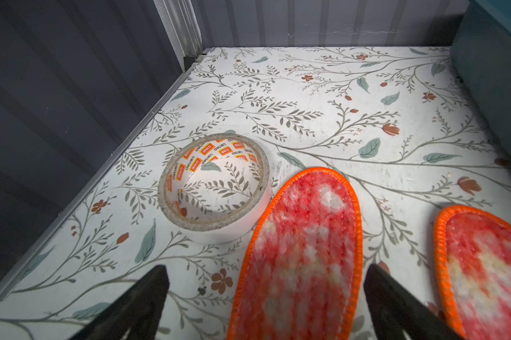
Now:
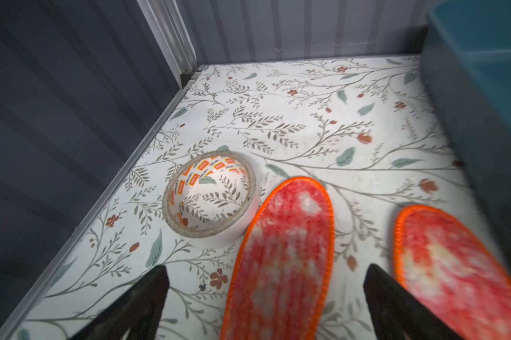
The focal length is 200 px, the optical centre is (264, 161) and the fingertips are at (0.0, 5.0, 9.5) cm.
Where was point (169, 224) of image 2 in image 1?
[165, 213]
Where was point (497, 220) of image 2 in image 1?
out of view
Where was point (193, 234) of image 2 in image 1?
[194, 226]
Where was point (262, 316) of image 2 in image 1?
[276, 331]
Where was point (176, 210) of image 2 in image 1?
[173, 197]
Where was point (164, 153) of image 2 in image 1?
[163, 135]
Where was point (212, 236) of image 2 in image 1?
[215, 230]
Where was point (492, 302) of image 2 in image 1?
out of view
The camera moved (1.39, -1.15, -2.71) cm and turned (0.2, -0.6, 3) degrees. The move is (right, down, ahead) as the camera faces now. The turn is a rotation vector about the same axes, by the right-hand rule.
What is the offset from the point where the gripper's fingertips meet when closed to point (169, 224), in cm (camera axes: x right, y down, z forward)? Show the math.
Match in image 1: (165, 213)
Lens distortion: small
Corrected for the turn = (165, 213) rotated by (-0.2, 0.6, -3) degrees = (170, 219)
Parallax in y = 219 - 224 = -5 px, too small to triangulate
Estimated depth ~ 17.2 cm
Right of the camera ~ -8.2 cm
Down from the camera ~ 5.1 cm
From the fingertips = (right, down, depth) - fingertips = (-8.2, 5.1, 17.2) - (0.0, 5.0, 9.5) = (-8.2, 0.1, 7.7) cm
Between the fingers? no
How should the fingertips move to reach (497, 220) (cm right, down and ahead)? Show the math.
Match in image 1: out of view, so can't triangulate
Estimated depth ~ 14.7 cm
Right of the camera ~ 17.1 cm
Down from the camera ~ 4.1 cm
From the fingertips = (right, down, depth) - fingertips = (17.1, 4.1, 14.7) - (0.0, 5.0, 9.5) = (17.1, -0.9, 5.2) cm
Between the fingers? no
